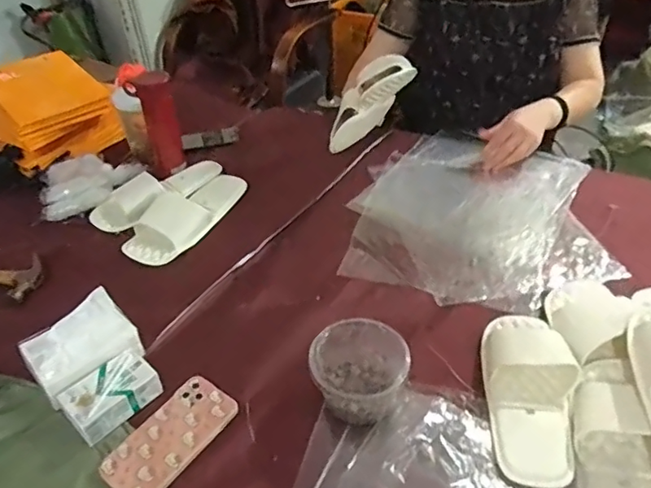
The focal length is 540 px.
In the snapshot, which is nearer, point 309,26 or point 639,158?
point 639,158

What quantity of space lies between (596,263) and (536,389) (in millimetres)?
274

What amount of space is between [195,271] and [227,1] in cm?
130.1

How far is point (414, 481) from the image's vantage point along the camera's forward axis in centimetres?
57.2

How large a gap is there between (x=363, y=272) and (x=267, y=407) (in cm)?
27.1

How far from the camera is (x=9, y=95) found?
1.093m

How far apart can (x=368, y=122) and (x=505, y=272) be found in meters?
0.378

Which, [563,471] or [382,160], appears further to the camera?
[382,160]

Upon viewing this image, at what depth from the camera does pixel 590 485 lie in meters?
0.572

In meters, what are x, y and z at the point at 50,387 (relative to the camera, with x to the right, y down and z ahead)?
(-0.331, 0.173, 0.623)

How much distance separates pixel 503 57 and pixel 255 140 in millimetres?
538

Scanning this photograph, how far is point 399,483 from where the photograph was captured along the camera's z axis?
570 mm

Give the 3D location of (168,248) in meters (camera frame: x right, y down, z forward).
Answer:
(-0.261, 0.007, 0.874)

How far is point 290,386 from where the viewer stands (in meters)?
0.669

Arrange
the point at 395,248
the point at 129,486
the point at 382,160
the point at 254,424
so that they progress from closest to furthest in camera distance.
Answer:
the point at 129,486, the point at 254,424, the point at 395,248, the point at 382,160

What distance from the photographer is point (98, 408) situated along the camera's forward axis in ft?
1.984

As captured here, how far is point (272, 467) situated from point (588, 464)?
336 millimetres

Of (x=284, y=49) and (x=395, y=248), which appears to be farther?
(x=284, y=49)

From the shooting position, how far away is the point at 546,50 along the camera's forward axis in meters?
1.105

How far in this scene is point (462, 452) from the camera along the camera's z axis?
59.9 centimetres

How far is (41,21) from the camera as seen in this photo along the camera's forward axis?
1.765 meters

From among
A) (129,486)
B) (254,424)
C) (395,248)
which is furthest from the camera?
(395,248)

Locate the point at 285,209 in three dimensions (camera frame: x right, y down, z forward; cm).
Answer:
(-7.3, -6.2, 95.7)
